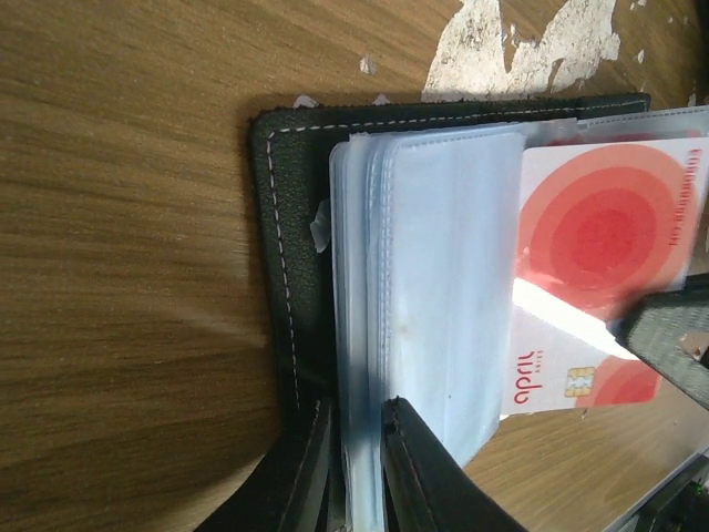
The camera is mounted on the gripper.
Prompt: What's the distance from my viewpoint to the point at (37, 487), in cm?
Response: Approximately 6.8cm.

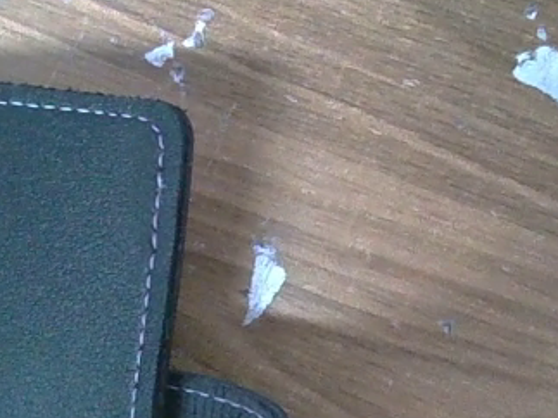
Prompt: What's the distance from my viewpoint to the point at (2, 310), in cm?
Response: Approximately 11.8cm.

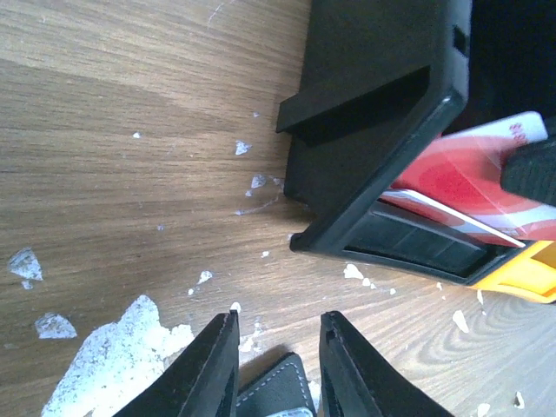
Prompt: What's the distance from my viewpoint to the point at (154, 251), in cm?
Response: Approximately 11.4cm.

